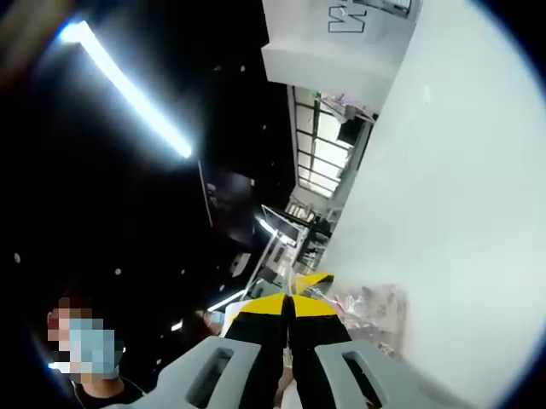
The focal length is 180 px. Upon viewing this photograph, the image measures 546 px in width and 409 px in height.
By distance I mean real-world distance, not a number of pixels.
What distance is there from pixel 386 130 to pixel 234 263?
483.2cm

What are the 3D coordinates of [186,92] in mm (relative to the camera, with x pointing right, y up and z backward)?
(-1190, 1468, -1597)

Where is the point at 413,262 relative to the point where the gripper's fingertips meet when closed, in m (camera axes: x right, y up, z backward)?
(0.113, 0.007, -0.010)

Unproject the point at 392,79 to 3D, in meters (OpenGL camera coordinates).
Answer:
(1.407, 1.728, -1.538)

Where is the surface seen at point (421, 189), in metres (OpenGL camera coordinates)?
(0.170, 0.029, -0.177)

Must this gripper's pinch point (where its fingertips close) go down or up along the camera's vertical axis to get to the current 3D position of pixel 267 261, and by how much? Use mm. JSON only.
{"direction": "down", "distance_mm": 1578}

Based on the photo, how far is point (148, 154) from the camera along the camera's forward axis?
162.9 cm

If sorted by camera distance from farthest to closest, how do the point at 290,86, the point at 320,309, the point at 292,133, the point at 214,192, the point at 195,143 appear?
the point at 292,133 > the point at 290,86 > the point at 195,143 > the point at 214,192 > the point at 320,309

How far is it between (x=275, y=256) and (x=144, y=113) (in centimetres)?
550.6

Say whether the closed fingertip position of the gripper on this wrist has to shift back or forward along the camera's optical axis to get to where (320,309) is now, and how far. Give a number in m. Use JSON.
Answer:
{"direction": "back", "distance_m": 0.040}

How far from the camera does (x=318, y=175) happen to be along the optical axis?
18.063 ft

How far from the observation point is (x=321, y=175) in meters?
5.454

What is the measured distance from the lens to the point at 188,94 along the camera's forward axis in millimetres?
1635

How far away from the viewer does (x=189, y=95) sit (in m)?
1.662

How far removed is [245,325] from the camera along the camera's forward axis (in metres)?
0.071

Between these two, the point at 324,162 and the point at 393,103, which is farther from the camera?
the point at 324,162

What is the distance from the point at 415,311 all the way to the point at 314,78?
2.886 meters

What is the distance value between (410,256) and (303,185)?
596.5 cm

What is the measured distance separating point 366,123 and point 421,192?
287.4 centimetres

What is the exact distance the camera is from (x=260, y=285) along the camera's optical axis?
539.9cm

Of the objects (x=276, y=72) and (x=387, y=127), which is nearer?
(x=387, y=127)

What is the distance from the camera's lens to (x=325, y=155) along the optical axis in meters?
4.739

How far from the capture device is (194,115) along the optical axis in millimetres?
1908

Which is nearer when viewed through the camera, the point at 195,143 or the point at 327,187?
the point at 195,143

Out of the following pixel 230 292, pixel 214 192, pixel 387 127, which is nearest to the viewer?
pixel 387 127

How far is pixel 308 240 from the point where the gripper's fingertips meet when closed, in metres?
0.745

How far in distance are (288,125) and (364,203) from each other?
13.349 ft
